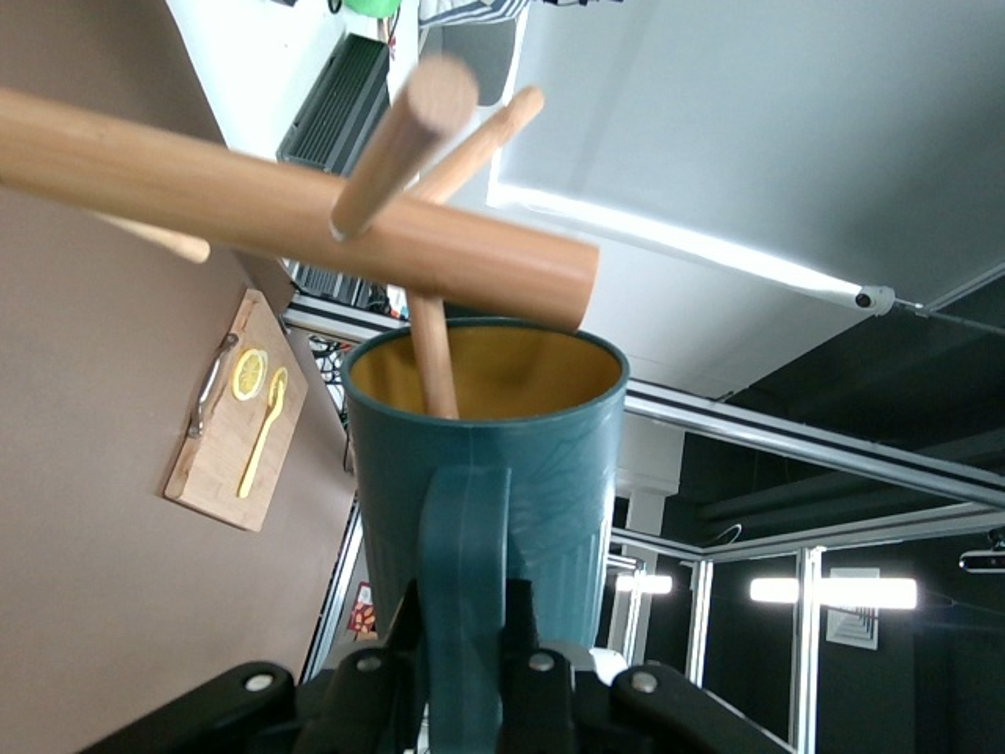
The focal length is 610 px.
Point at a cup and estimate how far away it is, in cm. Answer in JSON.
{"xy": [482, 498], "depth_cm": 13.0}
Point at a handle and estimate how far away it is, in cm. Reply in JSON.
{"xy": [434, 106], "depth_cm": 7.6}
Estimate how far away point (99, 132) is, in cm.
14.4
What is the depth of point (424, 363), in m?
0.17
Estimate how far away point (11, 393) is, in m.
0.36
